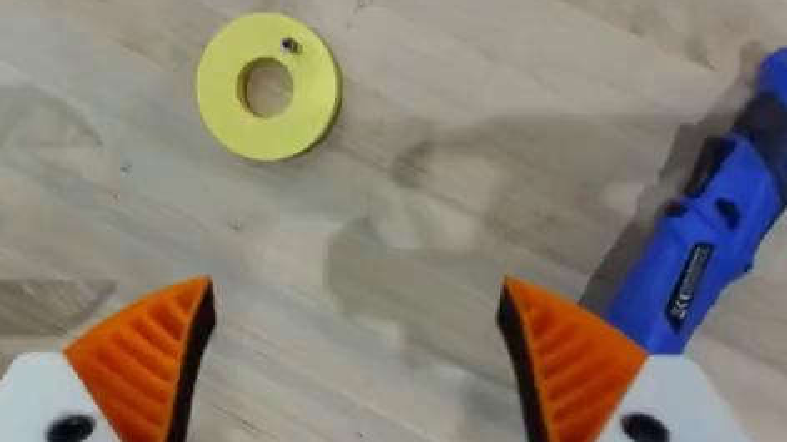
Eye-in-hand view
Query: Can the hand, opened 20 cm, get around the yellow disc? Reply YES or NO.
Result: YES
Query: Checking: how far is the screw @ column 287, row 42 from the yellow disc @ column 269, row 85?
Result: 3.5 cm
